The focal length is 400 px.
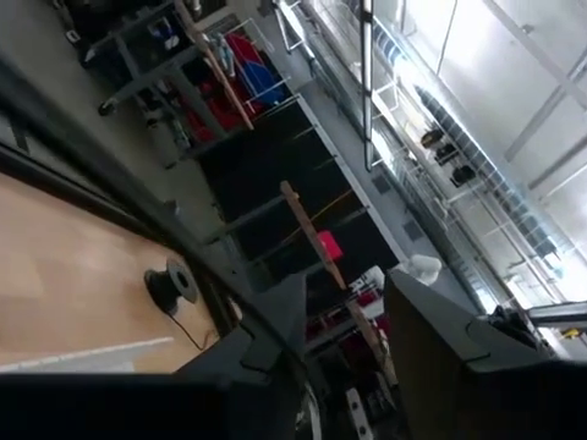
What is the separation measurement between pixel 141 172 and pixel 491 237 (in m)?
3.340

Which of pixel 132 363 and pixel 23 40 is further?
pixel 23 40

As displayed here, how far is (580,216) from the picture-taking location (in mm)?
3059

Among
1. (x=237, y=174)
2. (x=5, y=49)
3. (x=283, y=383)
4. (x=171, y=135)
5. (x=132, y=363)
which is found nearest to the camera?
(x=283, y=383)

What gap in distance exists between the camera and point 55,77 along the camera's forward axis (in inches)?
100.97

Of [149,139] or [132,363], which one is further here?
[149,139]

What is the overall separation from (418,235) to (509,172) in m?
1.348

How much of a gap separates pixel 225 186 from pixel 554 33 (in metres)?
3.411

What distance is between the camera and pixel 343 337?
272.7 cm

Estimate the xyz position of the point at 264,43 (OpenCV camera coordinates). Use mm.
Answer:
(-363, -2250, 5056)

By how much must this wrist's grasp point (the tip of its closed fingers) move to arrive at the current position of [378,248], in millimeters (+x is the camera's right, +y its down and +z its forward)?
(908, 291, 4155)

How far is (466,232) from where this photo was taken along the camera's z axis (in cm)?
408.5

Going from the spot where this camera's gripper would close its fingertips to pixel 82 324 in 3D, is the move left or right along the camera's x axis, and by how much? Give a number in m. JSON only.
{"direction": "left", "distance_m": 0.194}

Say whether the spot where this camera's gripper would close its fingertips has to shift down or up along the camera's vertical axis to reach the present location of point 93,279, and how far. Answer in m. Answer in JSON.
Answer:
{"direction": "down", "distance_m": 0.039}

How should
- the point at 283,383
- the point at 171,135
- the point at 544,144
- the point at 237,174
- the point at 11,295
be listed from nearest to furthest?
1. the point at 283,383
2. the point at 11,295
3. the point at 544,144
4. the point at 171,135
5. the point at 237,174

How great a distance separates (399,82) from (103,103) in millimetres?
2959

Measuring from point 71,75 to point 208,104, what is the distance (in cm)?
136.2

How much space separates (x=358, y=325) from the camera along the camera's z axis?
242.2cm

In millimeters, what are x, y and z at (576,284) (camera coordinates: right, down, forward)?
(2325, 527, 3158)

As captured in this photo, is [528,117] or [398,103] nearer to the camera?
[528,117]

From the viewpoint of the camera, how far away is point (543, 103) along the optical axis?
2.889m

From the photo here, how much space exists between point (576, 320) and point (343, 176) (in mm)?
2784

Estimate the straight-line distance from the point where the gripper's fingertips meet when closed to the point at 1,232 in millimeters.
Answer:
316

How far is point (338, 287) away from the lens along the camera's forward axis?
289.3 cm

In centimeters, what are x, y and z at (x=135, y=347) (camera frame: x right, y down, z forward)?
(-12.5, 10.1, 31.3)

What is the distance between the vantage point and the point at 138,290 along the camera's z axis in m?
0.468

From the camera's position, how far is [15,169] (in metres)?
0.361
